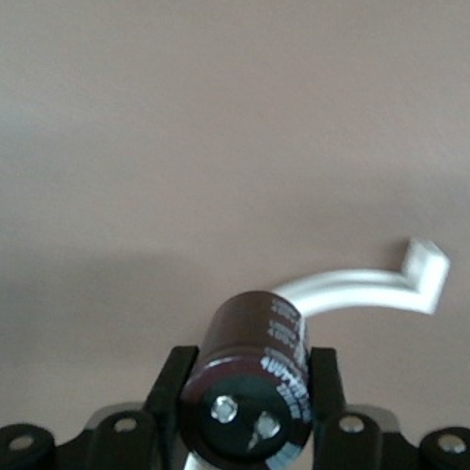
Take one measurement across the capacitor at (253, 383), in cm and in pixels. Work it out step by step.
Real size ≈ 2.8 cm
Endpoints: (186, 383), (308, 383)
Size in the image = 308 - 186 = 122 px
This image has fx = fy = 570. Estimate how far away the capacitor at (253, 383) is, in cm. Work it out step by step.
Distance = focal length · real size / size in the image = 570 · 2.8 / 122 = 13.1 cm
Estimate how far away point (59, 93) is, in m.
0.247
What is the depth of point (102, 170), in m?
0.249
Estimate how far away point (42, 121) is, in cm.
24.6
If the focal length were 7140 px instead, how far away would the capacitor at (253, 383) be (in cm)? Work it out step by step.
Distance = focal length · real size / size in the image = 7140 · 2.8 / 122 = 163.9 cm
